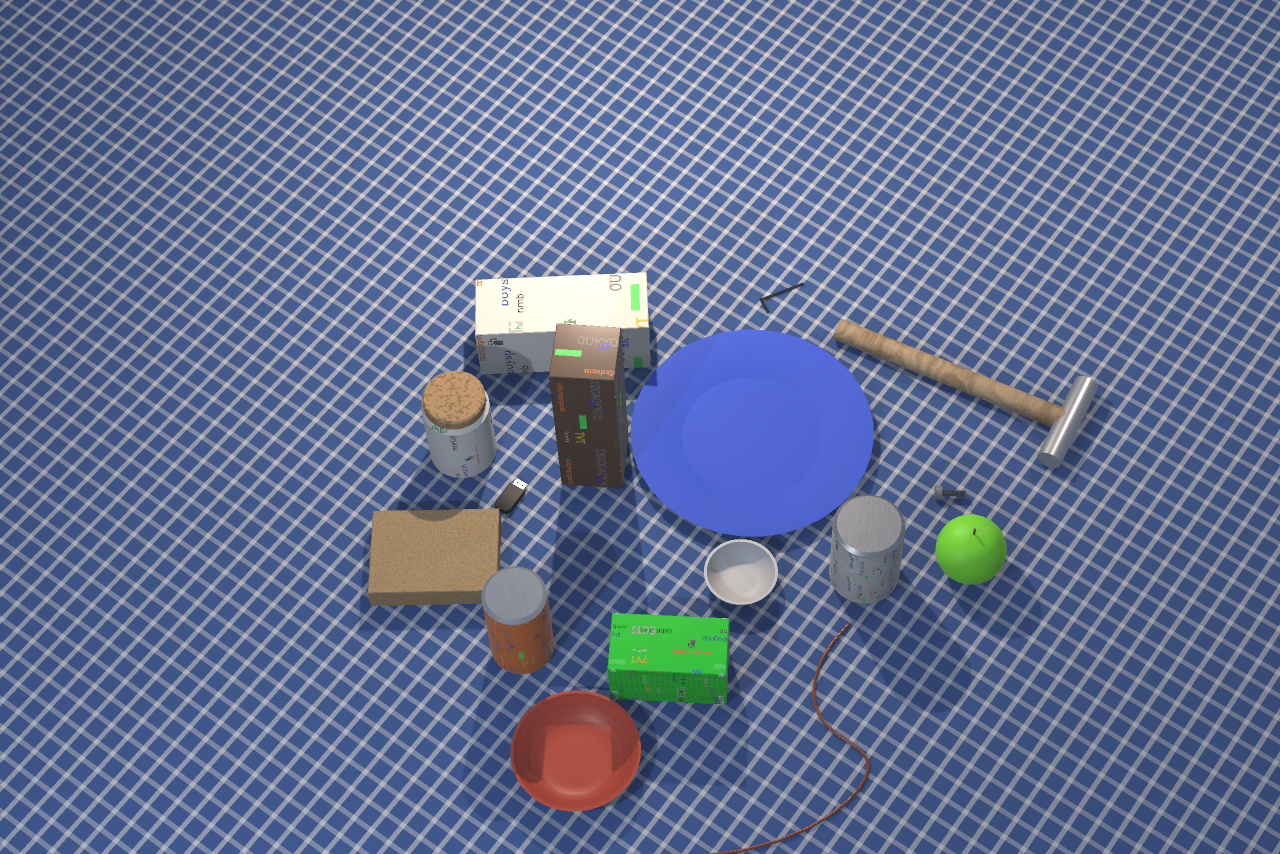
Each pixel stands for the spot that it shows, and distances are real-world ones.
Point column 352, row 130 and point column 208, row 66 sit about 0.7 feet from each other.
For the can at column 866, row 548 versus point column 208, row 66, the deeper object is point column 208, row 66.
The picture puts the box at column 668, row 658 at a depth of 7.7 feet.
